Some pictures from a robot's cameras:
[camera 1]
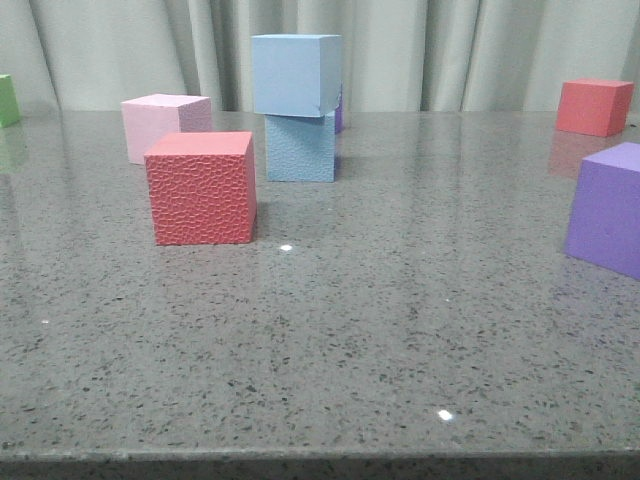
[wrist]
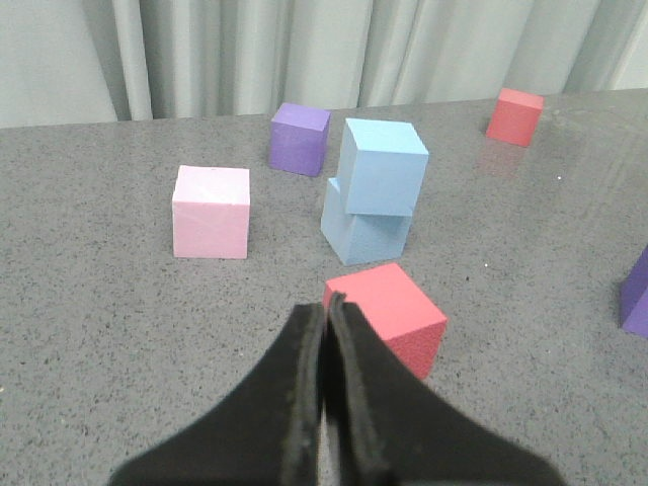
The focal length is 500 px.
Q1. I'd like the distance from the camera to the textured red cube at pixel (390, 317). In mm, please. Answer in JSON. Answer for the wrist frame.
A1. {"value_mm": 320}

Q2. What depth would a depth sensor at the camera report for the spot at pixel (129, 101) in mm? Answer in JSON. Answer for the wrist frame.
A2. {"value_mm": 639}

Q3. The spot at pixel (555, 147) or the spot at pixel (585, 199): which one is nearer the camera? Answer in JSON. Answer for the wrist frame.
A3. {"value": "spot at pixel (585, 199)"}

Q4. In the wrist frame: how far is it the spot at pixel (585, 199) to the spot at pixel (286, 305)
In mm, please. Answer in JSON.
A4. {"value_mm": 425}

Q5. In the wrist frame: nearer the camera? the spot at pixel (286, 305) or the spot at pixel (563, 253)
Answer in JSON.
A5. {"value": "spot at pixel (286, 305)"}

